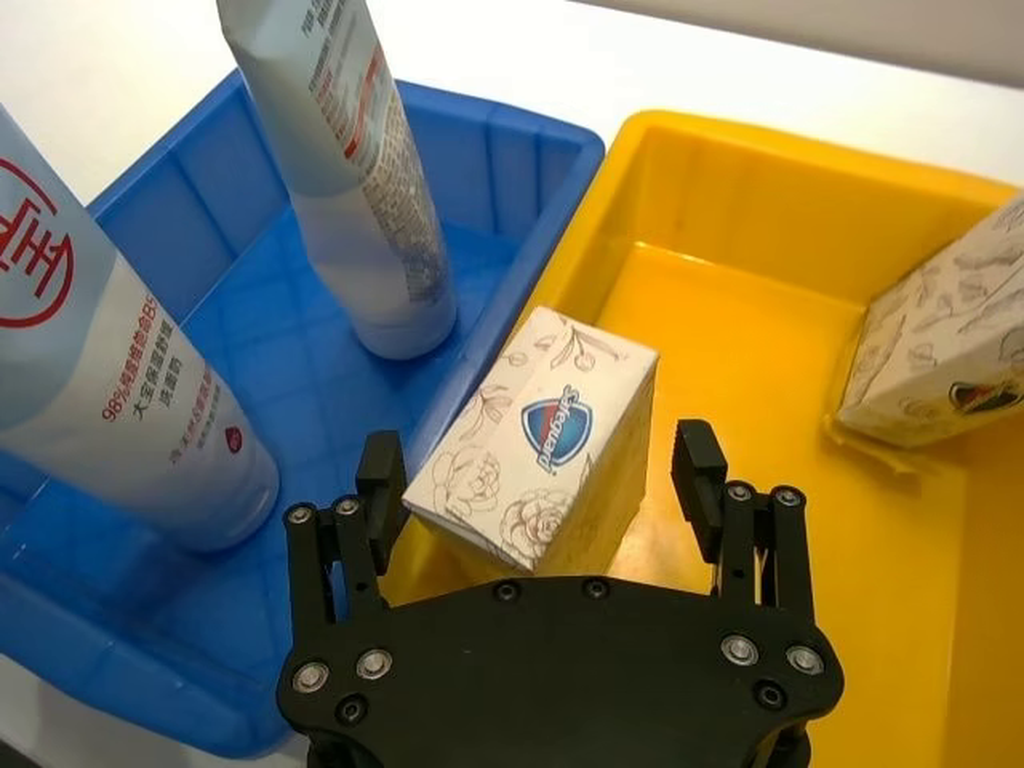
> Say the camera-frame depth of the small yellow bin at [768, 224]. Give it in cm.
The small yellow bin at [768, 224] sits about 26.4 cm away.
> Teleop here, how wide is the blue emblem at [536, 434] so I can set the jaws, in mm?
14 mm wide.
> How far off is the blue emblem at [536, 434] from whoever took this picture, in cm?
12.9 cm.
